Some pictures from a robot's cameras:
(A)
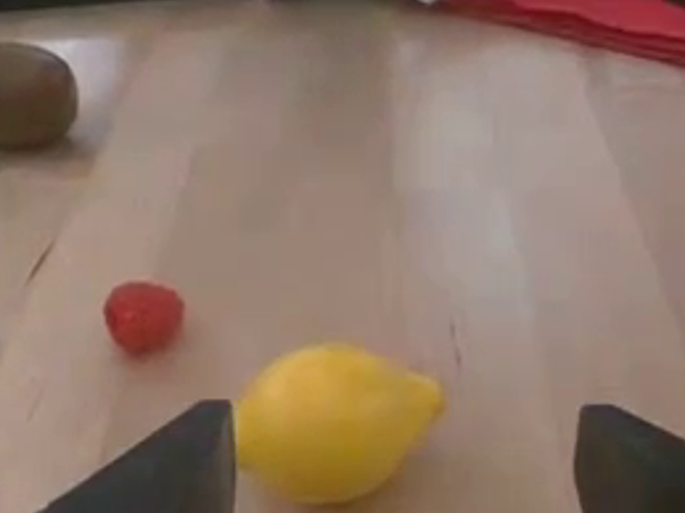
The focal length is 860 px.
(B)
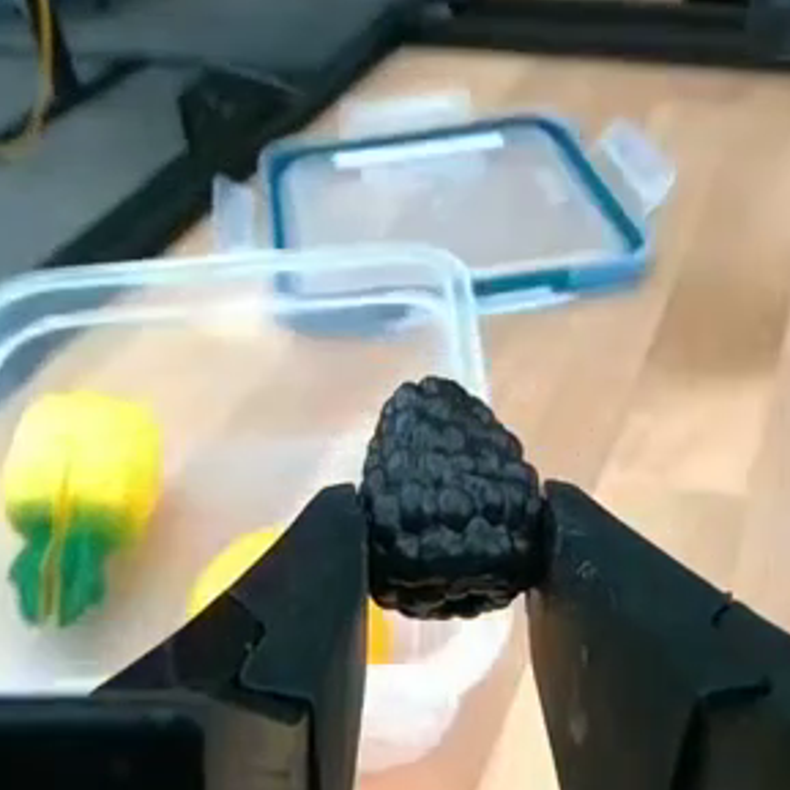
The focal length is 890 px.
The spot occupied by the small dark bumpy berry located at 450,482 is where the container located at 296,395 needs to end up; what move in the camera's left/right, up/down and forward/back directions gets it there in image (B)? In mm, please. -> right by 37, down by 5, back by 250
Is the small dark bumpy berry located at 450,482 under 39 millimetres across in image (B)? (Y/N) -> Y
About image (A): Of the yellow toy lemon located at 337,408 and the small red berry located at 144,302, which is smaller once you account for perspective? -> small red berry
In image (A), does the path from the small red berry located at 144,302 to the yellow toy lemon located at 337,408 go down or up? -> down
